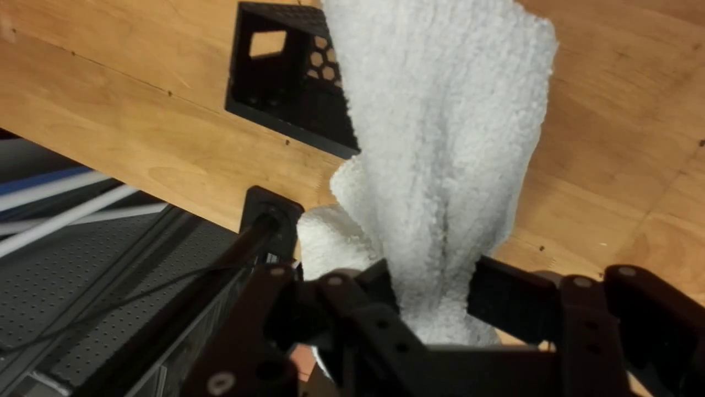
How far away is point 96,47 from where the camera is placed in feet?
1.571

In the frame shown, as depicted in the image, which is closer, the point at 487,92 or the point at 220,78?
the point at 487,92

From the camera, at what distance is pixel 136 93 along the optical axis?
491 mm

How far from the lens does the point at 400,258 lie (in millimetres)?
141

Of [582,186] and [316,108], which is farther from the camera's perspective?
[582,186]

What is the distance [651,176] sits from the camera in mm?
374

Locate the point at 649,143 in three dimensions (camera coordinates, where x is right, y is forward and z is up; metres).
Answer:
(0.265, 0.363, 0.051)

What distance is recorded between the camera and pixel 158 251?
1.197 m

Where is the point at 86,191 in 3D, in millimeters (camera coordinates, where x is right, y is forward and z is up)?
(-734, 1109, 25)

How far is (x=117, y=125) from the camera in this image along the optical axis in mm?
518

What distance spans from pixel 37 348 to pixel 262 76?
2.980ft

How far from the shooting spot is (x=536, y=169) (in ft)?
1.310

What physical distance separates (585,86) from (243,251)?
1.206 ft

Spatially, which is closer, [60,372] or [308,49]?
[308,49]

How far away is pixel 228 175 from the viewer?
0.503m

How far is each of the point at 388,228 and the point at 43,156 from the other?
4.029ft

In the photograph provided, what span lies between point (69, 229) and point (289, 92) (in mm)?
1102

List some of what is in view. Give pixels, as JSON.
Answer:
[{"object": "white terry-cloth towel", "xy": [440, 138]}]
